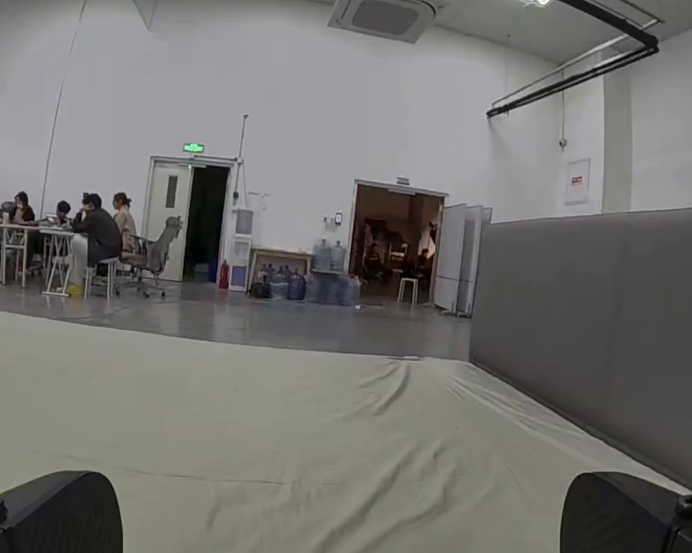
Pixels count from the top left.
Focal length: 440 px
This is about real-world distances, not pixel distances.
**Question:** How far do you reckon the spot at x=425, y=227 is from the spot at x=200, y=521? Round it. Use a full sentence.
**Answer:** The spot at x=425, y=227 and the spot at x=200, y=521 are 7.9 meters apart.

**Question:** If you measured from the camera, would the spot at x=425, y=227 or the spot at x=540, y=238 be closer? Use a full sentence.
**Answer:** Of the spot at x=540, y=238 and the spot at x=425, y=227, the one nearer the lens is the spot at x=540, y=238.

**Question:** Seen from the camera, which is farther off, the spot at x=2, y=304 or the spot at x=382, y=394? Use a full sentence.
**Answer:** Seen from the camera, of the spot at x=2, y=304 and the spot at x=382, y=394 the further one is the spot at x=2, y=304.

